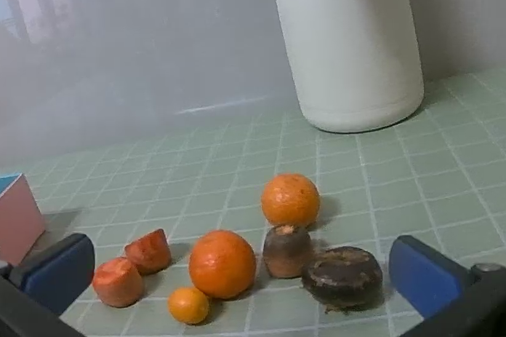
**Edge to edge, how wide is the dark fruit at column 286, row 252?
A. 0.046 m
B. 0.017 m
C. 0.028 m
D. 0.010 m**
C. 0.028 m

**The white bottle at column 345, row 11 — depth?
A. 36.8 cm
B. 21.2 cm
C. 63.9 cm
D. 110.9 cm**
A. 36.8 cm

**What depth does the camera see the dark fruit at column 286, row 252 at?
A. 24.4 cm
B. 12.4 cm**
A. 24.4 cm

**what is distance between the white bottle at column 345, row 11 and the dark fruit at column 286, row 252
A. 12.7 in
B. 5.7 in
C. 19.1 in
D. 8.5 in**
D. 8.5 in

